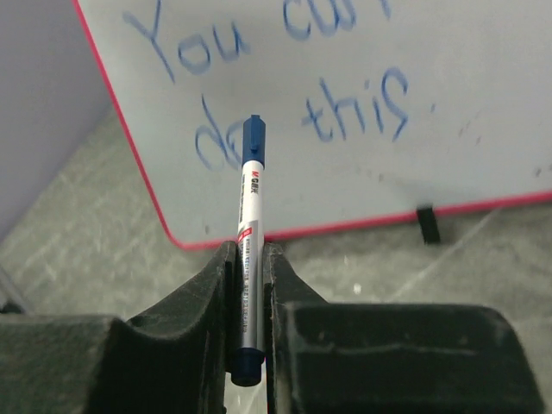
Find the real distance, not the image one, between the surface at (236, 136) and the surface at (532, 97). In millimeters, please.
about 227 mm
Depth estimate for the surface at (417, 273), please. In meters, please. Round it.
about 0.31 m
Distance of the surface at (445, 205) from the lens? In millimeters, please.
about 302 mm
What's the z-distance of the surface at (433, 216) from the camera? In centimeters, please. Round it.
about 30 cm
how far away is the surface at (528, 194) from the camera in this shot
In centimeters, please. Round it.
about 28 cm
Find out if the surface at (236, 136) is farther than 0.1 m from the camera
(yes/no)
yes
